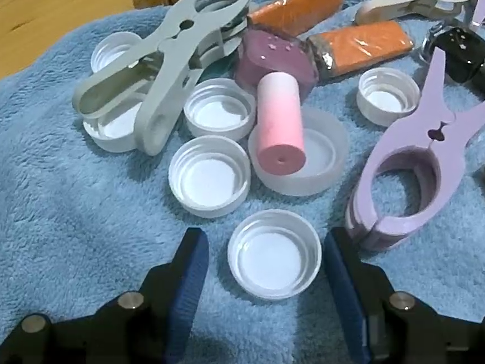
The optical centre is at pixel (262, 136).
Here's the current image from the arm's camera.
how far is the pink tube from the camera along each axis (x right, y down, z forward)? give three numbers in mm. [5, -6, 117]
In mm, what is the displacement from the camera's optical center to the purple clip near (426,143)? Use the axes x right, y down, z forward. [65, -2, 126]
